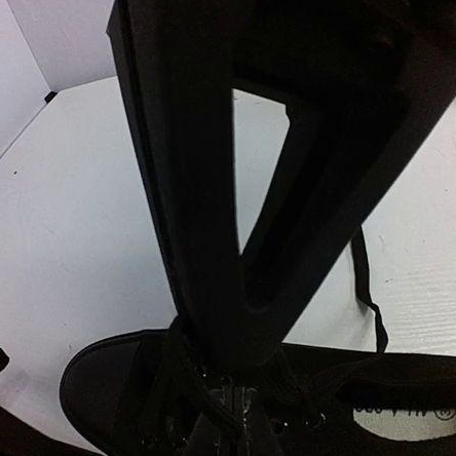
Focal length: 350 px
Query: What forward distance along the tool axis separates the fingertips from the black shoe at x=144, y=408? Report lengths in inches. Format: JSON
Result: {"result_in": 1.4}
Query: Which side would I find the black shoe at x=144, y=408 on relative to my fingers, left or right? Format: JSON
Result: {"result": "left"}
